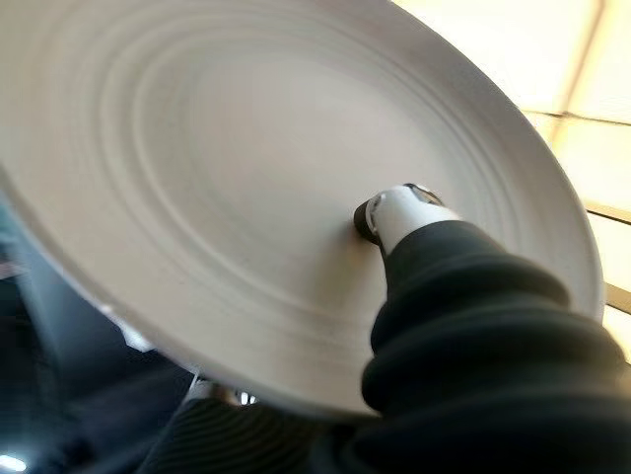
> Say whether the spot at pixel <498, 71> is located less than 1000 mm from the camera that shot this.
Yep.
